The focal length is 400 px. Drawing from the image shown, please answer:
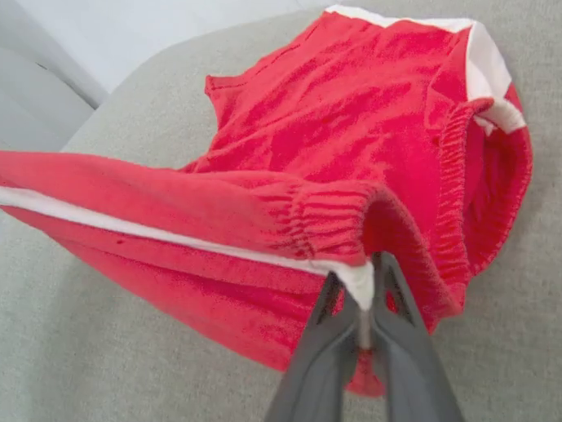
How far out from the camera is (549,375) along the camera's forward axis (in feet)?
0.449

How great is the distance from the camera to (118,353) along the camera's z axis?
0.269 m

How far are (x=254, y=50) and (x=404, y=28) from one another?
0.197 metres

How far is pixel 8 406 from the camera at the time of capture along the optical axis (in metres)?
0.304

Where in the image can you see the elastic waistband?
[311,207]

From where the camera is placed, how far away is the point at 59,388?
28.4 centimetres

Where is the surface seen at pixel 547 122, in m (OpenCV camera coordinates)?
(0.140, -0.047, 0.189)

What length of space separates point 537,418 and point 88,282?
0.300m

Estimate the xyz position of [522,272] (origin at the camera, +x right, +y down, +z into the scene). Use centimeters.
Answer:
(10.4, 2.7, 15.8)

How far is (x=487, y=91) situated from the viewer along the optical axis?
181 mm

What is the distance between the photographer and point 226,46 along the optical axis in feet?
1.570

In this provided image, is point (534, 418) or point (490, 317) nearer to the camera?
point (534, 418)

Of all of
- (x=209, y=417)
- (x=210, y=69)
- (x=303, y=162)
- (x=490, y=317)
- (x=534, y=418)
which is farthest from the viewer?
(x=210, y=69)

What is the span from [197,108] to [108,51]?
711mm

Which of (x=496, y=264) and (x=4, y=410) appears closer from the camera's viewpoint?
(x=496, y=264)

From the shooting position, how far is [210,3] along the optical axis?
737 millimetres

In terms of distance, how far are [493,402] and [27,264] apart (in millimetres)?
387

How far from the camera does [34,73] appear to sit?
1089 millimetres
